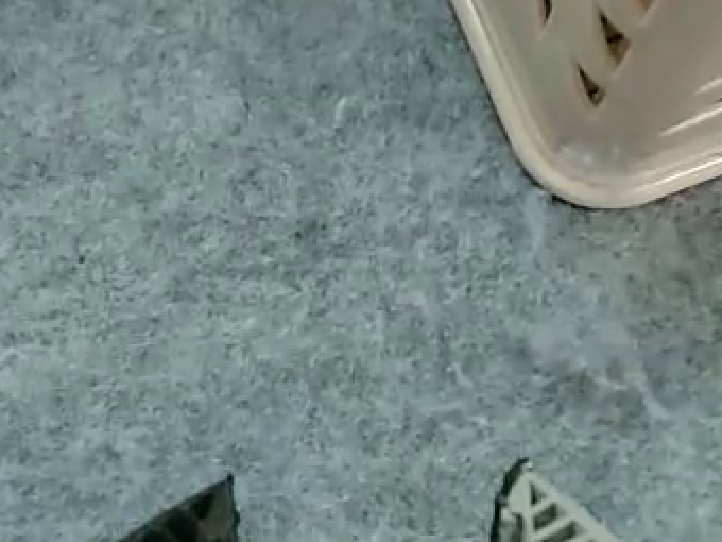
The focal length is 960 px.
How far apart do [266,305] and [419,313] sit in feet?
0.093

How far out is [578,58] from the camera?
15.1cm

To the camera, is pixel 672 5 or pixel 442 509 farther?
pixel 442 509

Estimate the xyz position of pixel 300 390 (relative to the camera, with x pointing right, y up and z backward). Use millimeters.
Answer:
(-11, -22, -173)

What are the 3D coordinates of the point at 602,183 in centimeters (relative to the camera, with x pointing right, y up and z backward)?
(4.2, 1.5, -17.6)

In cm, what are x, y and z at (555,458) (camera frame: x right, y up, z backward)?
(3.4, -3.3, -17.0)

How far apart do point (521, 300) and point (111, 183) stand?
3.17 inches

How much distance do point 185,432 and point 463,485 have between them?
51 mm

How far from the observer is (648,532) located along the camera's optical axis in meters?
0.166

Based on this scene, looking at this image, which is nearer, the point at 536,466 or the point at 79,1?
the point at 536,466

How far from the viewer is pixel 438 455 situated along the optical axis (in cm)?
17.0

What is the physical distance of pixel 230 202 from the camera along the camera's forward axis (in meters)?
0.183

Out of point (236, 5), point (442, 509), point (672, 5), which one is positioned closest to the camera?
point (672, 5)

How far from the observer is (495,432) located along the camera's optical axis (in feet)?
0.561

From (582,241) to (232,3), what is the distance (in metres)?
0.082

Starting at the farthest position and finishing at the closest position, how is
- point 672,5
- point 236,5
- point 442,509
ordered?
point 236,5 → point 442,509 → point 672,5

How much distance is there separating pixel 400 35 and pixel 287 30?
22 millimetres

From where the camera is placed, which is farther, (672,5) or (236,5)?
(236,5)

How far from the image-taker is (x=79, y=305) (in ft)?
0.584

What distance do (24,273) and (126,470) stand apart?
0.043 metres

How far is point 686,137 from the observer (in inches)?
6.43

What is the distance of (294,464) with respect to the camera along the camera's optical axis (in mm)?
170

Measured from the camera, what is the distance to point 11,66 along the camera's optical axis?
192 mm
